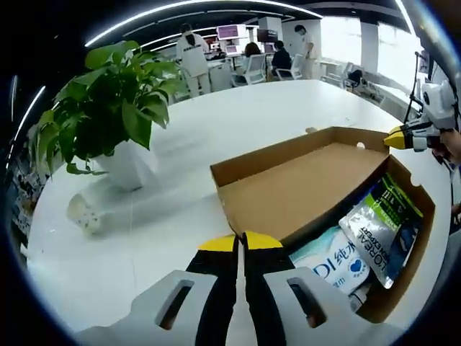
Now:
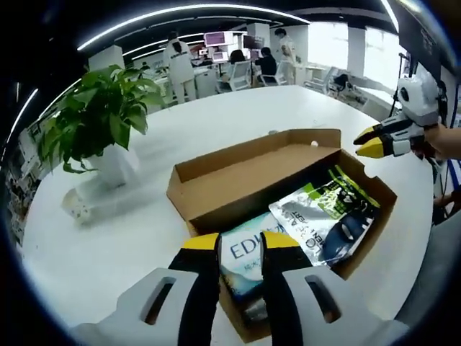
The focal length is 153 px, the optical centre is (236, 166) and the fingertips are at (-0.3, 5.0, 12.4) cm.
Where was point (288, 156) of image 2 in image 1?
[330, 158]
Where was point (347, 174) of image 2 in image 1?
[397, 182]
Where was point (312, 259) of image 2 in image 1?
[379, 276]
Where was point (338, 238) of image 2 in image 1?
[397, 252]
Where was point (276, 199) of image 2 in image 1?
[344, 213]
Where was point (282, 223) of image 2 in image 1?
[353, 241]
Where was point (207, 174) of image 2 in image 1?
[246, 178]
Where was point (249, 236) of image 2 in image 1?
[321, 261]
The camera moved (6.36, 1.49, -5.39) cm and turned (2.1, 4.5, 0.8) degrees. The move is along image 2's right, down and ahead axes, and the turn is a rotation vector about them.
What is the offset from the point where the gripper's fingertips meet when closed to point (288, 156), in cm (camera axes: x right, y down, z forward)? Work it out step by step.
Match in image 1: (330, 158)
Lens distortion: too large to triangulate
Depth by eye ≈ 28.9 cm
Right of the camera ≈ 10.2 cm
Down from the camera ≈ -1.9 cm
From the fingertips = (right, down, depth) − fingertips = (10.2, -1.9, 28.9) − (-0.3, 5.0, 12.4) = (10.5, -6.9, 16.5) cm
Between the fingers? no
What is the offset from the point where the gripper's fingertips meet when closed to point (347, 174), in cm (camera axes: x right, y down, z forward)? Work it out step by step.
Match in image 1: (397, 182)
Lens distortion: too large to triangulate
Depth by eye ≈ 23.7 cm
Right of the camera ≈ 21.4 cm
Down from the camera ≈ 1.4 cm
From the fingertips = (right, down, depth) − fingertips = (21.4, 1.4, 23.7) − (-0.3, 5.0, 12.4) = (21.7, -3.6, 11.3) cm
Between the fingers? no
